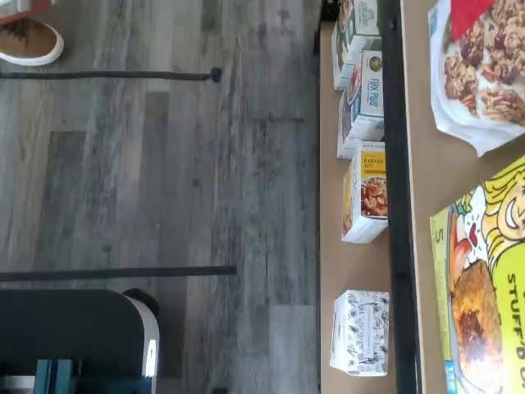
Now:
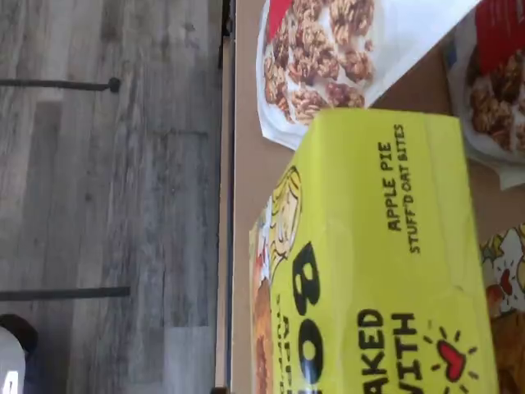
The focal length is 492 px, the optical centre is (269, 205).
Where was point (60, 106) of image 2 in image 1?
[167, 96]
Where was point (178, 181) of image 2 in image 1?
[277, 166]
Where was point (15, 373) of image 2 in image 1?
[154, 341]
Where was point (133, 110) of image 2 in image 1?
[233, 98]
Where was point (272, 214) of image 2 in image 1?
[488, 203]
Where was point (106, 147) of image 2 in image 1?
[210, 134]
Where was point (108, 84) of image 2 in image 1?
[210, 74]
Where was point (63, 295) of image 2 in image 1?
[177, 273]
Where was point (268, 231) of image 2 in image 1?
[481, 218]
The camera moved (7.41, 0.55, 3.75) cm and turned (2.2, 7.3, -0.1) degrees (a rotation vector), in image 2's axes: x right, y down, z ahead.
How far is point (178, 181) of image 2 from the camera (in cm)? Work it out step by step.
In image 1: (277, 166)
Lens distortion: small
With the camera's turn undone = (277, 166) rotated by (-2.2, -7.3, 0.1) degrees = (214, 185)
Parallax in x = 214 - 178 = 36 px
Pixels from centre = 214 - 269 = -55 px
Depth = (focal length × move right - pixels from centre × move ahead) / parallax = (492 × 7.41 - (-55) × 3.75) / 36 = (3645.72 - (-206.25)) / 36 = 3851.97 / 36 = 107.0 cm
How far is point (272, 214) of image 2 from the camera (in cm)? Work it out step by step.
In image 1: (488, 203)
Lens distortion: small
With the camera's turn undone = (488, 203) rotated by (-2.2, -7.3, 0.1) degrees = (417, 222)
Parallax in x = 417 - 272 = 145 px
Pixels from centre = 417 - 269 = 148 px
Depth = (focal length × move right - pixels from centre × move ahead) / parallax = (492 × 7.41 - 148 × 3.75) / 145 = (3645.72 - 555) / 145 = 3090.72 / 145 = 21.3 cm
